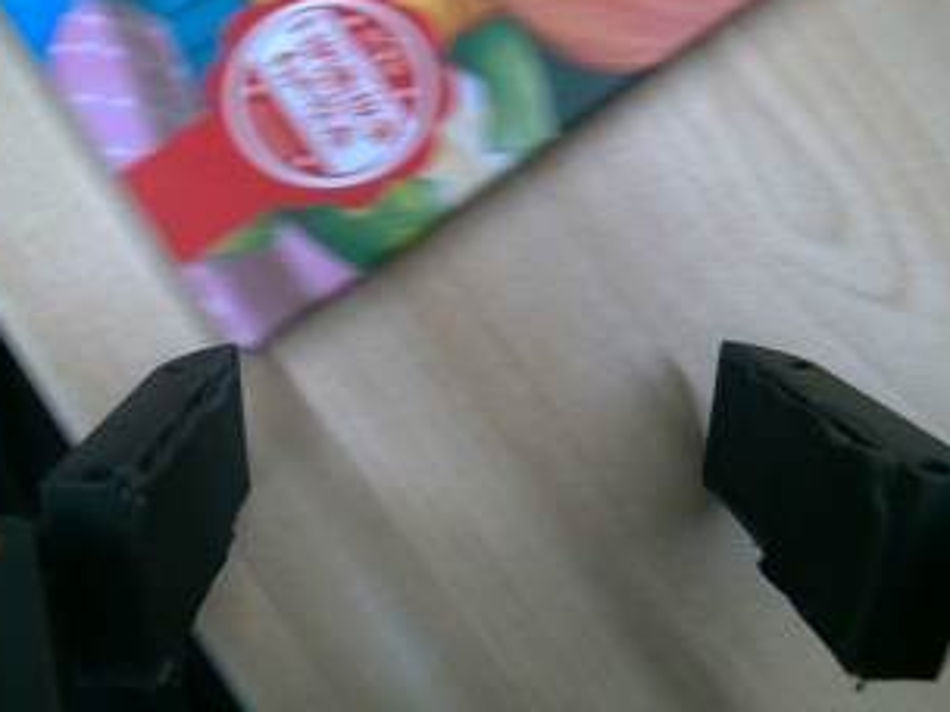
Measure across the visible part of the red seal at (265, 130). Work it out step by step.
Real size ≈ 5.4 cm
Endpoints: (145, 202), (431, 34)
Apparent size = √((431 - 145)² + (202 - 34)²) = 332 px
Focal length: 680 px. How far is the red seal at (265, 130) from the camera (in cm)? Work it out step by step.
Distance from the camera = focal length · real size / apparent size = 680 · 5.4 / 332 = 11.1 cm
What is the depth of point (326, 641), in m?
0.10
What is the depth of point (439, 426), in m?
0.10
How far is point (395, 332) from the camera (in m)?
0.11
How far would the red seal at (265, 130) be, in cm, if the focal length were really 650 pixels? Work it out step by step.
Distance from the camera = focal length · real size / apparent size = 650 · 5.4 / 332 = 10.6 cm
